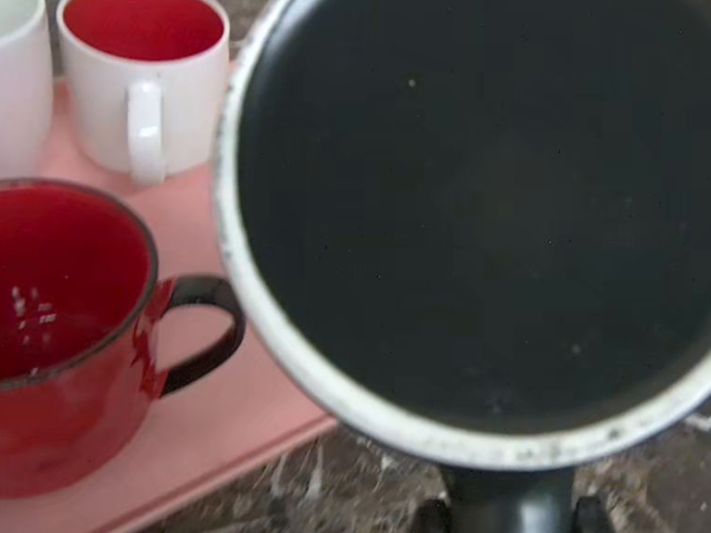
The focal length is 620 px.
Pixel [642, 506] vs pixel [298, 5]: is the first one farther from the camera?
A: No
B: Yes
B: Yes
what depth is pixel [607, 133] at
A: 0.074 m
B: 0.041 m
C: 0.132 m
A: 0.074 m
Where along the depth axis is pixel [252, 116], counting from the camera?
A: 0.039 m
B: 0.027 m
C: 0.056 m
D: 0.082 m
D: 0.082 m
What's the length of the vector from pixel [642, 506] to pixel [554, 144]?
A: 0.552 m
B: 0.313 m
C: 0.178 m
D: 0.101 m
B: 0.313 m
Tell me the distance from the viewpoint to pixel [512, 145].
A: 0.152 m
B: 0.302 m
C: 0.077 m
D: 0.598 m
C: 0.077 m
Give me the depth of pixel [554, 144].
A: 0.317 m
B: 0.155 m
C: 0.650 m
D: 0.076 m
D: 0.076 m
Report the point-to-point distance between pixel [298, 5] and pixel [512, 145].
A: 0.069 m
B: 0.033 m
B: 0.033 m
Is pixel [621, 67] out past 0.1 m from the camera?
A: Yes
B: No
B: No
